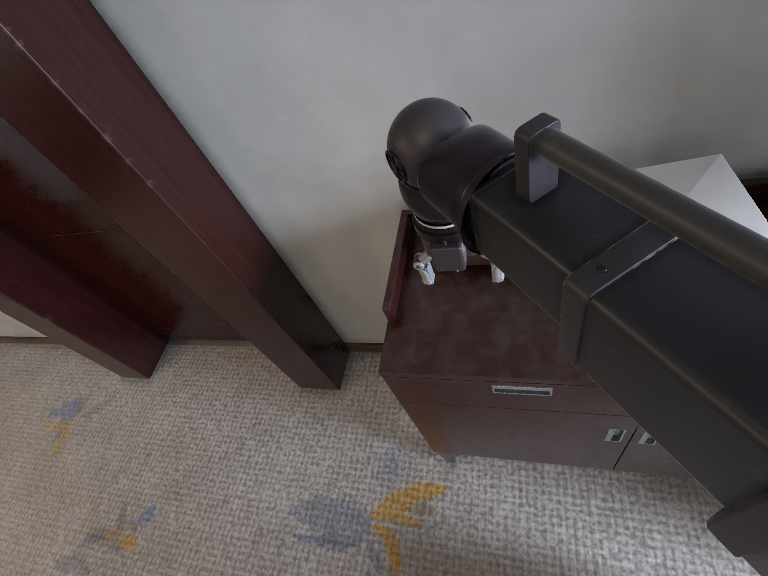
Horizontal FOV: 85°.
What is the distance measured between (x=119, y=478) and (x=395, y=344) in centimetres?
171.8

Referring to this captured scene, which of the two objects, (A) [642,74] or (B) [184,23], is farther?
(B) [184,23]

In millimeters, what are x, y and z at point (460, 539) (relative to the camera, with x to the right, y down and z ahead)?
(253, 832, 1387)

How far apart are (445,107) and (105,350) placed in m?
2.166

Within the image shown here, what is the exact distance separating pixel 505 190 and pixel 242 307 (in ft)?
3.966

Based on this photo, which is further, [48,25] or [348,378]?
[348,378]

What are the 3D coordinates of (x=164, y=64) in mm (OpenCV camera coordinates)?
(-472, -480, 901)

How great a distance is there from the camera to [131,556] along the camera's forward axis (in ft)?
5.473

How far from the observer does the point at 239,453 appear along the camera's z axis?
5.892 ft

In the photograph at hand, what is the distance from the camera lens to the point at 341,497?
157.2 centimetres

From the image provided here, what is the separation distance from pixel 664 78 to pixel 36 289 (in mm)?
2162

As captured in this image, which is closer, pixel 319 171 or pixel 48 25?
pixel 48 25

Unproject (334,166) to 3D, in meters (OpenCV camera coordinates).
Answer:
(-0.125, -0.306, 1.056)

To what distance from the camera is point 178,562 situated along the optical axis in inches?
63.10

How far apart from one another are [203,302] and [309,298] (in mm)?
577

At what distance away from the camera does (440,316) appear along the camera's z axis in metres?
0.941

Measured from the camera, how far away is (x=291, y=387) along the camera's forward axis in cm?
191.4

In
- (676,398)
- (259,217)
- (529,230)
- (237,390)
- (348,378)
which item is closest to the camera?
(676,398)

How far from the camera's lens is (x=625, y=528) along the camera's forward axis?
128.2cm

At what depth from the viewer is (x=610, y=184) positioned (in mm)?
185

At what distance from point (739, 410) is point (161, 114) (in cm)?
112.7

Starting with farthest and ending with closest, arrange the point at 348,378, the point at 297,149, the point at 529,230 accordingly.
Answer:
the point at 348,378 > the point at 297,149 > the point at 529,230

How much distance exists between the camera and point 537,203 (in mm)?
246
